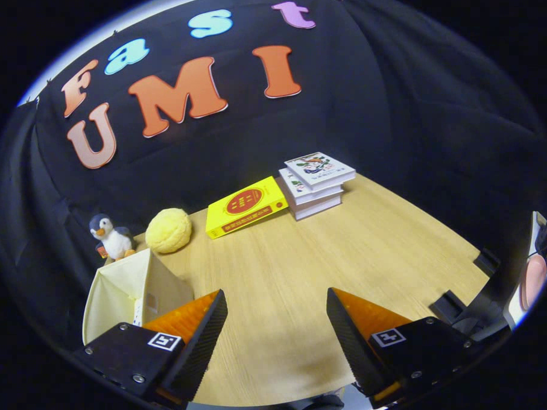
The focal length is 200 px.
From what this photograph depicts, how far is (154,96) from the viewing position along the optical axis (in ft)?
1.85

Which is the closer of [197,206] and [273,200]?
[273,200]

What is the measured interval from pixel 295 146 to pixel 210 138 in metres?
0.35

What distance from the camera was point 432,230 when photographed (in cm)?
37.4

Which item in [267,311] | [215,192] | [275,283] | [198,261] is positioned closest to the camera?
[267,311]

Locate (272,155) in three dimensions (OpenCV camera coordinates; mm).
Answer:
(-3, -237, 810)

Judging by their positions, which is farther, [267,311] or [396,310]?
[267,311]

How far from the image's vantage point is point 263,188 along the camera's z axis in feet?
2.09

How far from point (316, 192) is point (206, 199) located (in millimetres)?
512

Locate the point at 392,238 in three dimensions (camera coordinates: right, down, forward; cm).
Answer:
(28.1, 8.8, 40.2)

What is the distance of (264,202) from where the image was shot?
1.859 feet

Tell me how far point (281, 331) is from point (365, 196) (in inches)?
20.19

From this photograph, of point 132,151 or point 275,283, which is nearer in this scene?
point 275,283

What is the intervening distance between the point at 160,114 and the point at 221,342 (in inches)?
33.69

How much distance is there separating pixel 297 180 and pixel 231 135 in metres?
0.34

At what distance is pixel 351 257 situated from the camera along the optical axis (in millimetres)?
390

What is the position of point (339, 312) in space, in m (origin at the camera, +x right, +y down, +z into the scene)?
(0.041, 0.076, 0.101)

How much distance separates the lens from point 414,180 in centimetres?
85.3

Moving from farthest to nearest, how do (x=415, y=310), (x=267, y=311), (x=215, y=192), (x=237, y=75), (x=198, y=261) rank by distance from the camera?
(x=215, y=192)
(x=237, y=75)
(x=198, y=261)
(x=267, y=311)
(x=415, y=310)

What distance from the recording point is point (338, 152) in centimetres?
85.3

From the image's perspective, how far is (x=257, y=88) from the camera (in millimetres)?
657

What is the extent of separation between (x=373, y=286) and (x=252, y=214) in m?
0.38

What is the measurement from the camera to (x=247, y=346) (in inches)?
10.10
